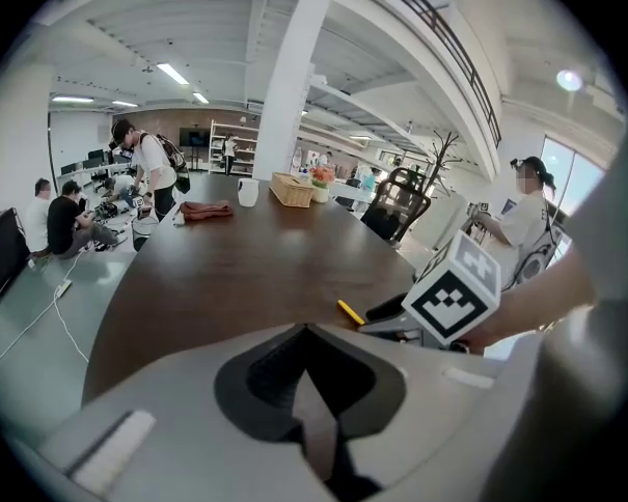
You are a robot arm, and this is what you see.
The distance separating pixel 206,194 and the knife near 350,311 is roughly 66 cm.
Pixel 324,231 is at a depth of 53 cm.
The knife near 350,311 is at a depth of 27 cm.
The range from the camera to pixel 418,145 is 142 cm.
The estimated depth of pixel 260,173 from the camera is 101 cm.
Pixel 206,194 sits 53 cm from the camera.
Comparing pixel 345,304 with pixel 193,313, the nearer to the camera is pixel 193,313.
